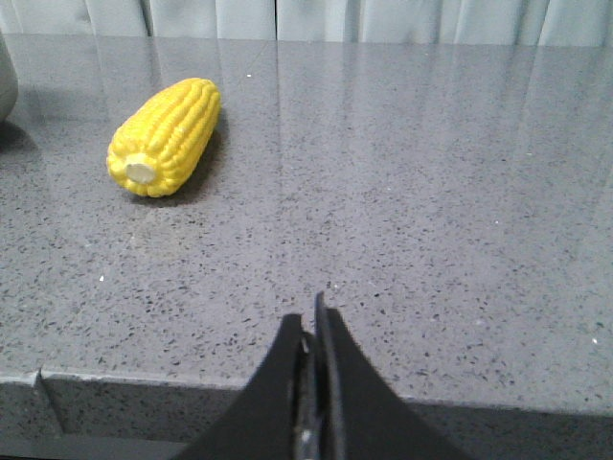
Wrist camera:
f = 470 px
<question>Could you estimate how far the spot at x=347, y=419 is from the camera, in millimeters?</question>
<answer>70 millimetres.</answer>
<question>How far is it from the spot at x=347, y=419 over to the spot at x=23, y=31, in millimeters?</question>
<answer>883 millimetres.</answer>
<question>Determine whether the spot at x=319, y=258 or the spot at x=410, y=338 is closer to the camera.</question>
<answer>The spot at x=410, y=338.</answer>
<question>Quick one: depth of the spot at x=534, y=439, in millimeters?</question>
<answer>181 millimetres.</answer>
<question>Next: the spot at x=371, y=176 or the spot at x=23, y=31, which is closer to the camera?</question>
<answer>The spot at x=371, y=176.</answer>
